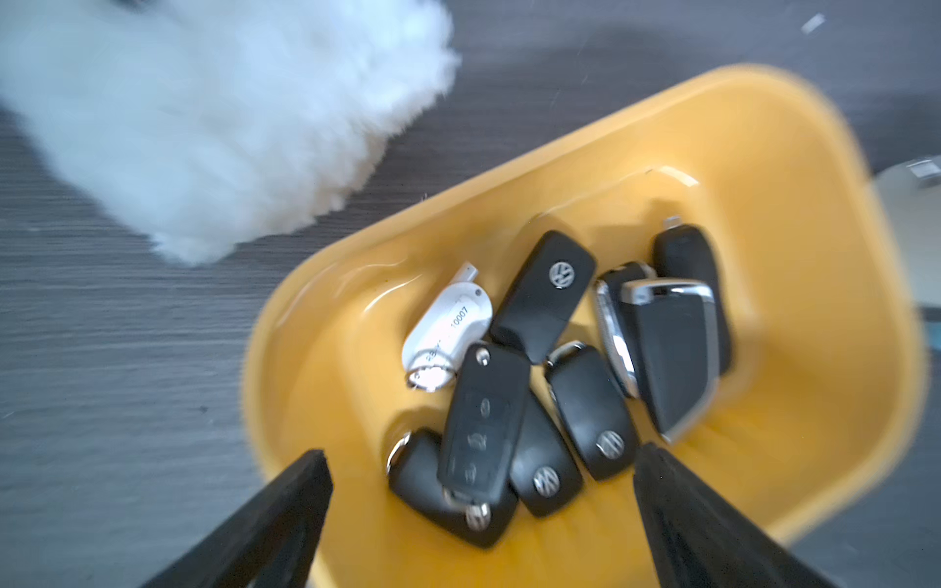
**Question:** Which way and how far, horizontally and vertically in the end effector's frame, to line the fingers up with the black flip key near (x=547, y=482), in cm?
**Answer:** Shift 3 centimeters right and 6 centimeters down.

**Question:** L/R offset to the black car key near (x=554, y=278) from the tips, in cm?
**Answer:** It's 4 centimeters right.

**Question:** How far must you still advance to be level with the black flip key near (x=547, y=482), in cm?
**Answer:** The black flip key near (x=547, y=482): 4 centimeters.

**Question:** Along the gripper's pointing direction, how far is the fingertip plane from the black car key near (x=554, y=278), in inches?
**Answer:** 3 inches from the fingertips.

